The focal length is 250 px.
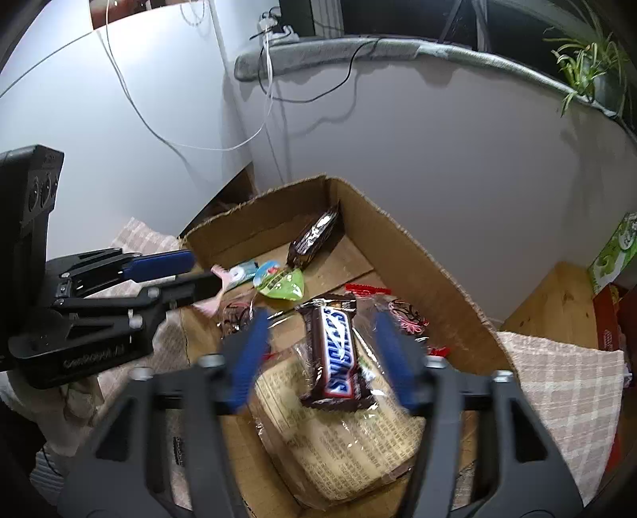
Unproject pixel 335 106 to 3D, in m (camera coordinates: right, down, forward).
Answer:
(0.035, -0.319, 0.471)

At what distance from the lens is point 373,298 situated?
0.573 ft

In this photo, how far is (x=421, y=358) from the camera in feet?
0.250

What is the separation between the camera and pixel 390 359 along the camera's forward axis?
8.6 cm

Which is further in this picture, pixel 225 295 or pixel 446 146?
pixel 446 146

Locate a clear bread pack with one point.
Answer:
(358, 450)

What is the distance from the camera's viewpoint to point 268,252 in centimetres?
26.2

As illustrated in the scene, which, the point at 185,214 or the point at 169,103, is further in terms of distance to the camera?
the point at 185,214

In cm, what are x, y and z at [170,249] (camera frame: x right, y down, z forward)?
(-20.3, -0.3, 29.0)

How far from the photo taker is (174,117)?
40.4 centimetres

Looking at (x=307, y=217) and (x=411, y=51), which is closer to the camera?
(x=307, y=217)

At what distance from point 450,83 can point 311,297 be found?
45.1cm

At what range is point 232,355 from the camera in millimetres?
78

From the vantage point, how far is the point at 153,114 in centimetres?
35.3

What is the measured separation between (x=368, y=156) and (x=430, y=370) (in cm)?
53.9

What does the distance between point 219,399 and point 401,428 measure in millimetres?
110

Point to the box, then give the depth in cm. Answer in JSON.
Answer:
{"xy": [418, 247], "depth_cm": 16.7}

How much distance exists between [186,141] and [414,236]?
63.2cm

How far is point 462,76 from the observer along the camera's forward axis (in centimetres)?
30.9
